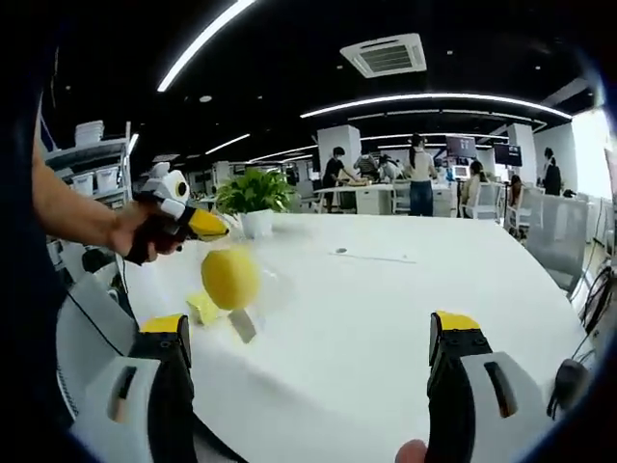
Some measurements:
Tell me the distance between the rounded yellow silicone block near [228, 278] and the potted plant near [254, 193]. ~67.6 centimetres.
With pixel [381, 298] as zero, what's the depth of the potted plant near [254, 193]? ~45.9 centimetres.
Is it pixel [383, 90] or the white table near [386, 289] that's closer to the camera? The white table near [386, 289].
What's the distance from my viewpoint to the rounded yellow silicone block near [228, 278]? ~20.2 centimetres.
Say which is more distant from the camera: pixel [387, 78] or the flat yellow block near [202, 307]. Pixel [387, 78].
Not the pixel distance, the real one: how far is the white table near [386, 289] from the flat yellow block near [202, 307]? ~37.5 centimetres.
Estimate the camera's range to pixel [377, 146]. ~569.9 centimetres.
